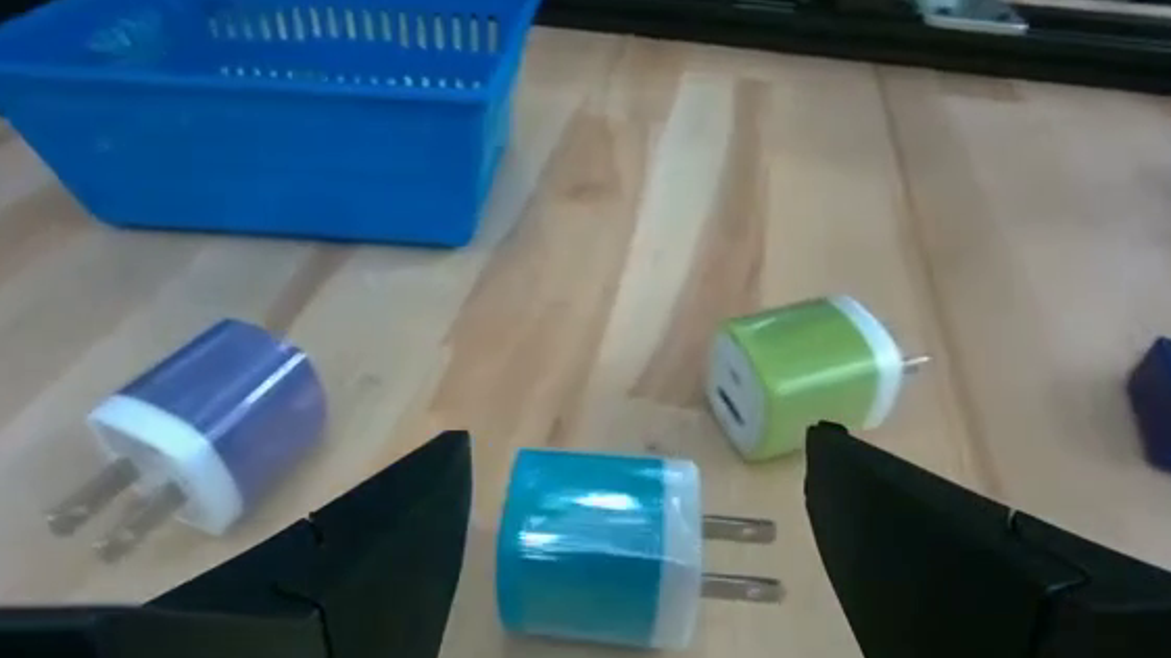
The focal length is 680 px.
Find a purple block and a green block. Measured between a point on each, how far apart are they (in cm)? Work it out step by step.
Purple block: pixel (207, 431), depth ≈ 12.9 cm
Green block: pixel (802, 377), depth ≈ 14.6 cm
Gap across the image ≈ 11.9 cm
Depth gap = 14.6 - 12.9 = 1.7 cm
Distance = √(gap across the image² + depth gap²) = √(11.9² + 1.7²) = 12.0 cm
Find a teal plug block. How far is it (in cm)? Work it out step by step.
Location: (593, 548)
Opposite edges: (634, 646), (647, 459)
Span in the image = √((647 - 634)² + (646 - 459)²) = 187 px
Actual span ≈ 3.2 cm
Depth = focal length × actual span / span in the image = 680 × 3.2 / 187 = 11.6 cm
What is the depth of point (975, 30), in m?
0.349
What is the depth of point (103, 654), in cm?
3.5
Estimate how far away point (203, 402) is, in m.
0.132
